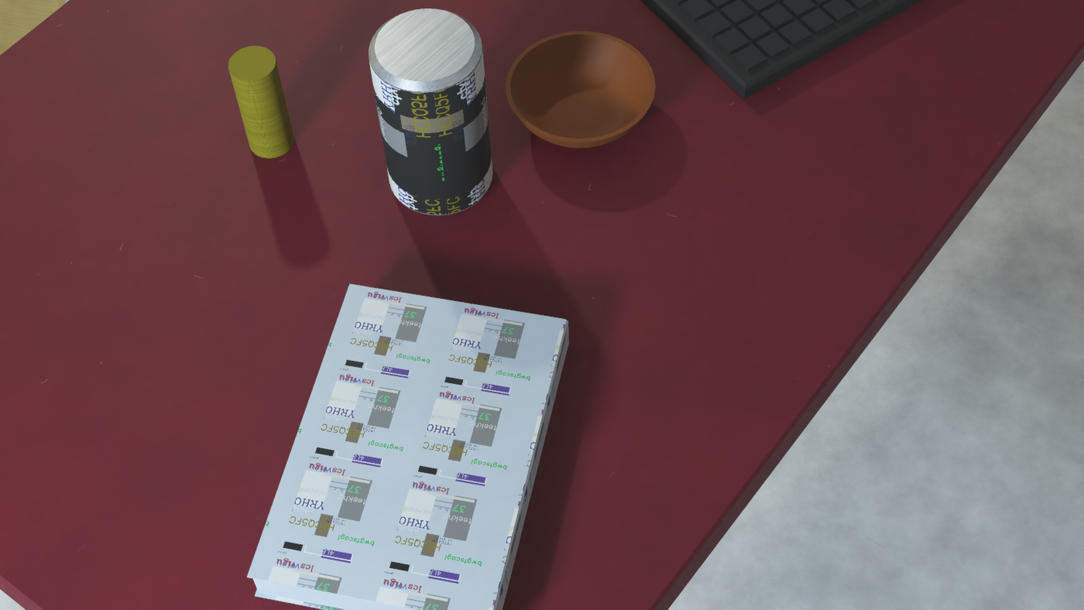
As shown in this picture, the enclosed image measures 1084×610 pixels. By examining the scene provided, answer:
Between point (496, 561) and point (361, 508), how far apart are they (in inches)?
3.15

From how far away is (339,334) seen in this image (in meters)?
0.93

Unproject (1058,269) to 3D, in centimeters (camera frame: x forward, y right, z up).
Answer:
(189.4, 60.8, 4.1)

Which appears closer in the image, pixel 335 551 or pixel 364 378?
pixel 335 551

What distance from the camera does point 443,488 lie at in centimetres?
87.4

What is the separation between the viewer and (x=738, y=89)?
106.0 centimetres

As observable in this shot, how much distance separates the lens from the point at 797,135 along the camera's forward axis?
3.422 ft

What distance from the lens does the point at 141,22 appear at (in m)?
1.12

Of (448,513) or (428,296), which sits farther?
(428,296)

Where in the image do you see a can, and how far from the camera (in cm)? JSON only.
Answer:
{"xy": [432, 110], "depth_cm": 92.8}

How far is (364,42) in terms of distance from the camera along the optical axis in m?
1.10

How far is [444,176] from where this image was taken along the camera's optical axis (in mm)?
978

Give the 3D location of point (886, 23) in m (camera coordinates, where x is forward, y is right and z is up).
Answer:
(1.098, 0.235, 0.192)

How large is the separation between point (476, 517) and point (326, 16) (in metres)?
0.42

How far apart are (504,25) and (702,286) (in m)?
0.26

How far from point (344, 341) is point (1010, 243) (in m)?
1.20

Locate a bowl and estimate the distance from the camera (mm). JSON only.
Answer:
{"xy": [580, 88], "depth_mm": 1066}

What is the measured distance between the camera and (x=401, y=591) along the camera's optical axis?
0.84 meters

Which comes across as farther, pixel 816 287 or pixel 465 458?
pixel 816 287
